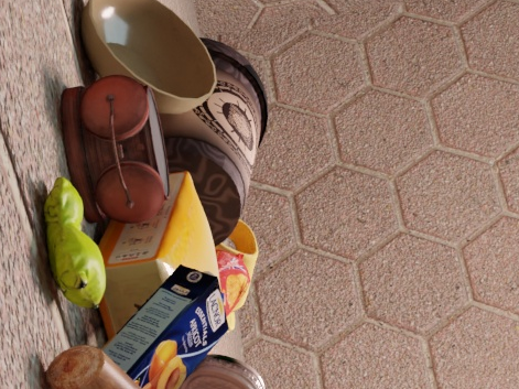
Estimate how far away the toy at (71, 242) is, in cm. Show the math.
Endpoints: (57, 177), (94, 308)
True size ≈ 9.4 cm
Apparent size = sqrt((94 - 57)^2 + (308 - 177)^2) = 136 px
Focal length ≈ 1010 px
Depth = focal length * true size / apparent size = 1010 * 9.4 / 136 = 69.8 cm
